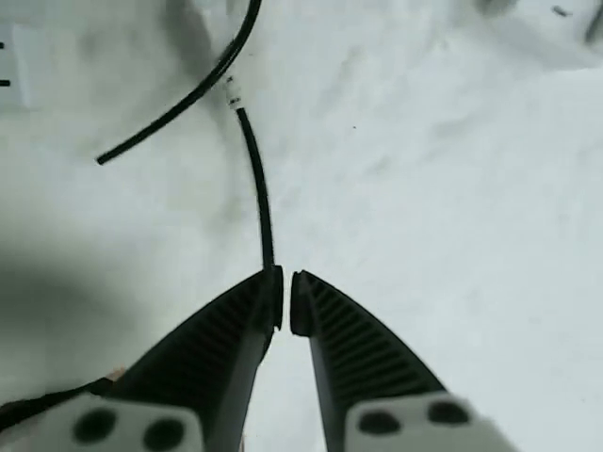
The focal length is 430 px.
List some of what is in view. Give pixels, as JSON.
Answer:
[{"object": "black cord", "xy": [259, 180]}]

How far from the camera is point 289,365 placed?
208mm

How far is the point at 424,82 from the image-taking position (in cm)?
17.9

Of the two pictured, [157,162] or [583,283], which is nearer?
[157,162]

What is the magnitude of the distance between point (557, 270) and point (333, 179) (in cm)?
12.3

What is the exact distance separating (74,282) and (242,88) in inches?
4.33

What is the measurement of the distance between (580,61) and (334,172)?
10.2 centimetres

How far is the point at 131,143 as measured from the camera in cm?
17.2

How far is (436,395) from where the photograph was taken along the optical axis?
81 mm

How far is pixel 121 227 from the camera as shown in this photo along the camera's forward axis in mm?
181

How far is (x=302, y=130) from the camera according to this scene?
179 mm

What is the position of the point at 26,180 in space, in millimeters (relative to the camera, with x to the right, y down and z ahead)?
(-108, -16, 172)

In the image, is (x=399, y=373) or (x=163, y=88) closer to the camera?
(x=399, y=373)

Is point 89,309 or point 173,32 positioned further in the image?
point 89,309

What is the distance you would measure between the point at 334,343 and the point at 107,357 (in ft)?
0.45

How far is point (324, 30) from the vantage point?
0.555 feet

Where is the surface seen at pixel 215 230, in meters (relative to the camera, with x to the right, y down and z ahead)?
(-0.035, 0.004, 0.186)

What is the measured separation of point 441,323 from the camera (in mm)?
212
